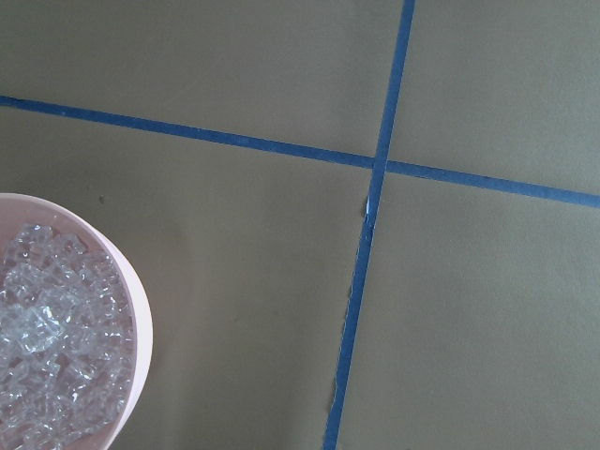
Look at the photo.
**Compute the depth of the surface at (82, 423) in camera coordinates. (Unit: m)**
About 0.315 m.

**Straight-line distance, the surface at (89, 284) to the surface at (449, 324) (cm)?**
Approximately 28.3 cm.

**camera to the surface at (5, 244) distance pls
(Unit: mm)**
Estimated at 333 mm.

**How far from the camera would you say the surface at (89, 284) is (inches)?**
About 12.9 in from the camera.

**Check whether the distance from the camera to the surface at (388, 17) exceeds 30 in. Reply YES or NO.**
NO

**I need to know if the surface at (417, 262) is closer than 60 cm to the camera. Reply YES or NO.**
YES

